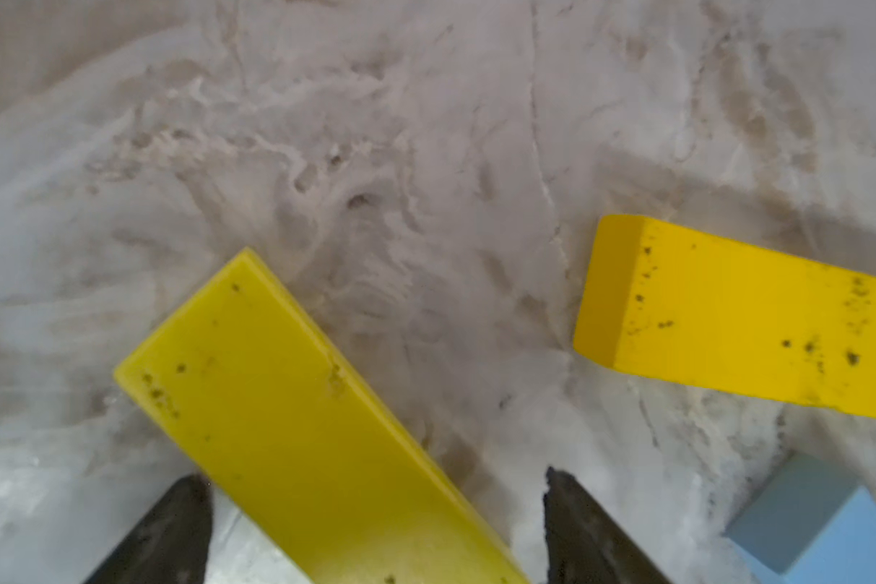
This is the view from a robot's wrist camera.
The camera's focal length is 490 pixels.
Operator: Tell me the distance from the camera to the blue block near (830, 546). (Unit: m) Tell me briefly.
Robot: It's 0.11 metres away.
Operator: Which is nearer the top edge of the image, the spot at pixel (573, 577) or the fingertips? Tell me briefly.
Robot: The fingertips are closer to the top edge than the spot at pixel (573, 577).
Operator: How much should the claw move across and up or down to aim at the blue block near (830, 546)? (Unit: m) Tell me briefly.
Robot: About 0.11 metres right and 0.03 metres down.
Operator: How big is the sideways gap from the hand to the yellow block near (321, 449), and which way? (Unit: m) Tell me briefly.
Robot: Looks like 0.01 metres left.
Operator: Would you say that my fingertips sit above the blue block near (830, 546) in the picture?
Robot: Yes.
